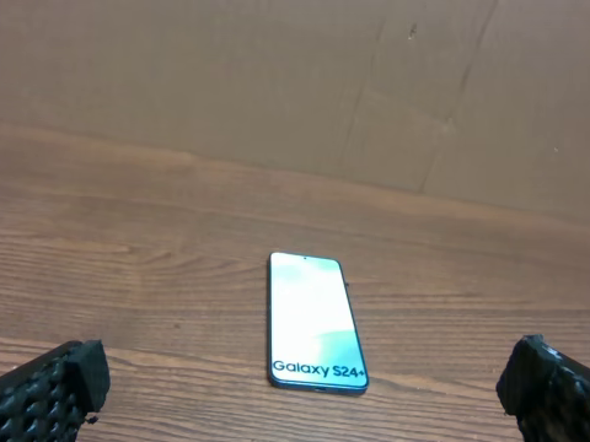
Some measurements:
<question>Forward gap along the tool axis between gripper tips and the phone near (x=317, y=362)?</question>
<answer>I'd say 0.154 m.</answer>
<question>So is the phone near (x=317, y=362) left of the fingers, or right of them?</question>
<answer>The answer is right.</answer>
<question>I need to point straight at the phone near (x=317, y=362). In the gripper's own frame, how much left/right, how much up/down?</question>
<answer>It's 0.021 m to the right and 0.157 m down.</answer>
